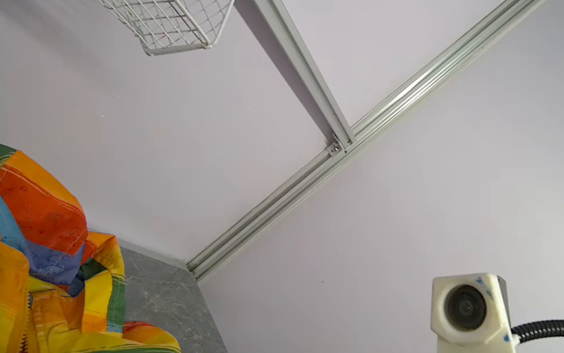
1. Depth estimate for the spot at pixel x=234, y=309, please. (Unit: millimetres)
780 mm, roughly.
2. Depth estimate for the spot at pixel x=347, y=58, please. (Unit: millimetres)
687 mm, roughly.
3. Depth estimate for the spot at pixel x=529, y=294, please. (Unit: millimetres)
561 mm, roughly.
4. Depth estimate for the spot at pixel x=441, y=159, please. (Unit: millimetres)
725 mm, roughly.
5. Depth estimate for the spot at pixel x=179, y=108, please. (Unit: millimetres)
625 mm, roughly.
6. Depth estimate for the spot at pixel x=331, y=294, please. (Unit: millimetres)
711 mm, roughly.
